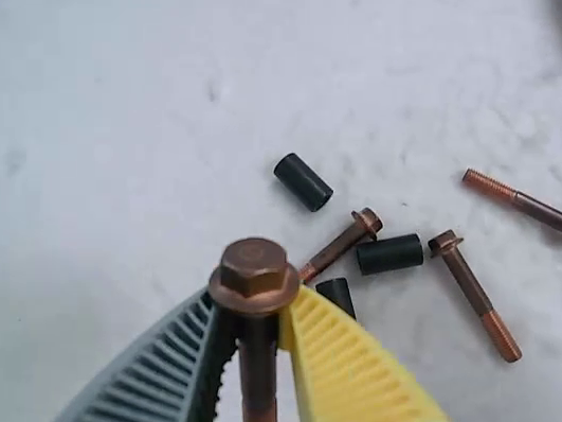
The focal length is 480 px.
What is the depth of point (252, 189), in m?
0.299
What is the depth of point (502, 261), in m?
0.265
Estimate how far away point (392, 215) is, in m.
0.281
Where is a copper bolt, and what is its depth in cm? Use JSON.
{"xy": [443, 246], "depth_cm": 25.7}
